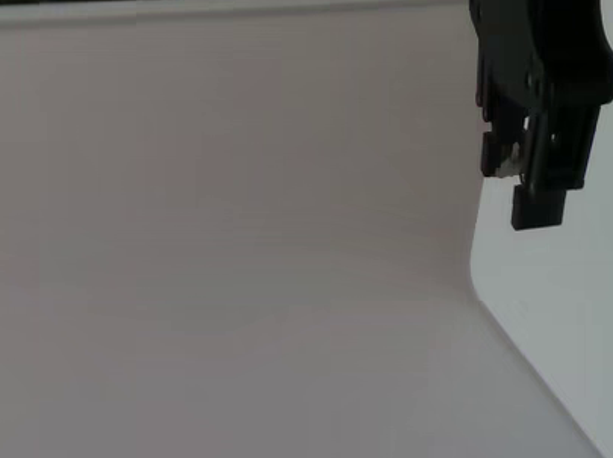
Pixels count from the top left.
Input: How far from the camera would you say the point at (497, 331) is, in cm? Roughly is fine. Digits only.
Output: 66
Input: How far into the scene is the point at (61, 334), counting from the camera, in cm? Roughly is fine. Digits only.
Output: 62
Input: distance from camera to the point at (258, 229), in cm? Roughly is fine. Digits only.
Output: 74
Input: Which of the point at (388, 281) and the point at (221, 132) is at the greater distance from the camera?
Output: point at (221, 132)
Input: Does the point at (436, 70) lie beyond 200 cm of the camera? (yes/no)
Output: no
